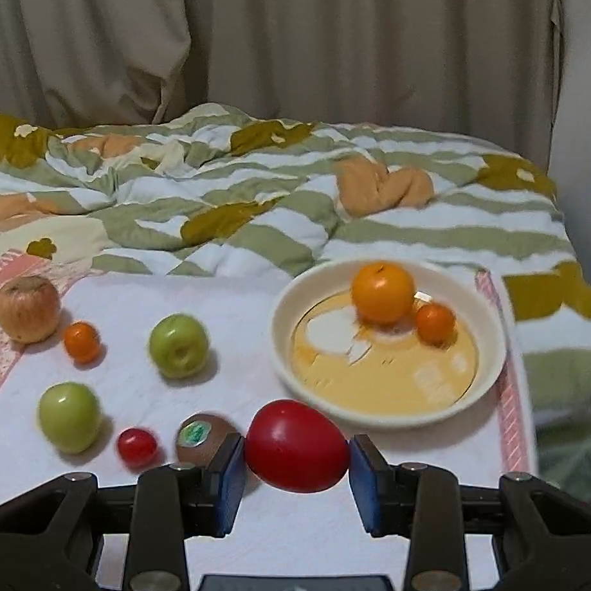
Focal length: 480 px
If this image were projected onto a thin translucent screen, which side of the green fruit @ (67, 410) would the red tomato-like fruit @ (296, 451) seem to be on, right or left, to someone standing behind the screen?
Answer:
left
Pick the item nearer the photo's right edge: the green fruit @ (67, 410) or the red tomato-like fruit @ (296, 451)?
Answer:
the red tomato-like fruit
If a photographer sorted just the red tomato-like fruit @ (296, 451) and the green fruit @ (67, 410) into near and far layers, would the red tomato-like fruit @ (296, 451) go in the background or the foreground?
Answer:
the foreground
